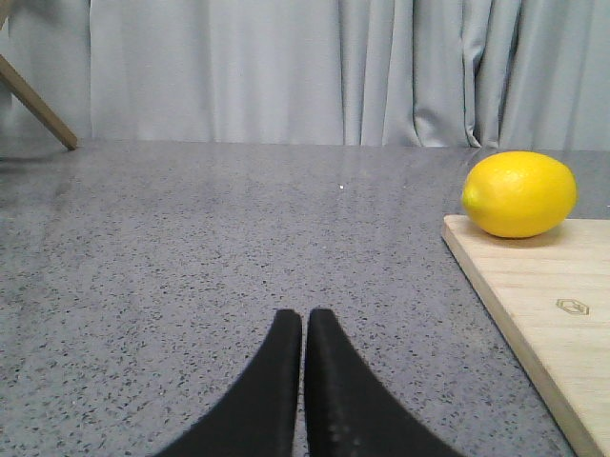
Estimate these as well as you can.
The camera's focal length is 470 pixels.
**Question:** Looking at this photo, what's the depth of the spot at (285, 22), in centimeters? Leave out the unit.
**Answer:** 65.1

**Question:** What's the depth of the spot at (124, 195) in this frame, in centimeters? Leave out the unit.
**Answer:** 48.2

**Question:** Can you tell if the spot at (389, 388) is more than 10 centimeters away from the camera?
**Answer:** Yes

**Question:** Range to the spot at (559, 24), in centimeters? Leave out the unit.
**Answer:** 66.2

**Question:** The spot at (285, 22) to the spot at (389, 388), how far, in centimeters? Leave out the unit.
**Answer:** 54.7

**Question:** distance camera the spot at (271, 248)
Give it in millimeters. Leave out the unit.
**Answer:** 378

